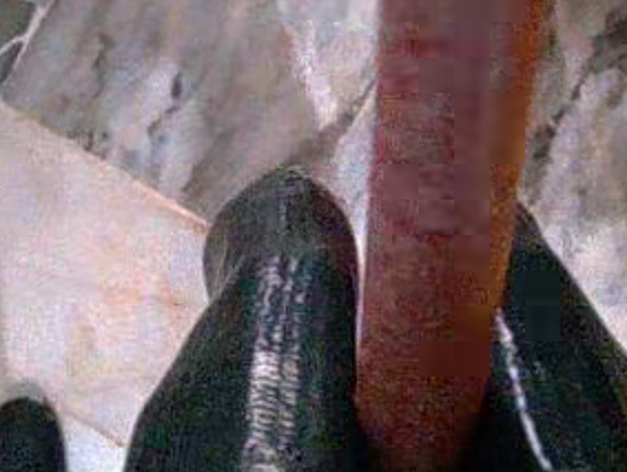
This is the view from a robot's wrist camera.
what depth is the pink bar @ 457,89 at
Measure in centimeters. Tell me briefly.

5.5 centimetres or so.

Estimate the distance from the camera to the spot at pixel 142,131. Measure in centimeters. Answer in a sentence.

I'd estimate 77.0 centimetres.

which of the spot at pixel 306,300 and the spot at pixel 614,291 does the camera see from farther away
Tell me briefly.

The spot at pixel 614,291, I'd say.

The spot at pixel 107,162 — depth? Measure in centimeters. Tell me briefly.

Roughly 77.6 centimetres.

What depth does the camera see the spot at pixel 286,462 at? Measure in centimeters. Answer in a sentence.

The depth is 5.6 centimetres.

How far off is the spot at pixel 501,406 from whoever took this picture? Measure in centimeters. Answer in a sentence.

It's roughly 6.1 centimetres from the lens.

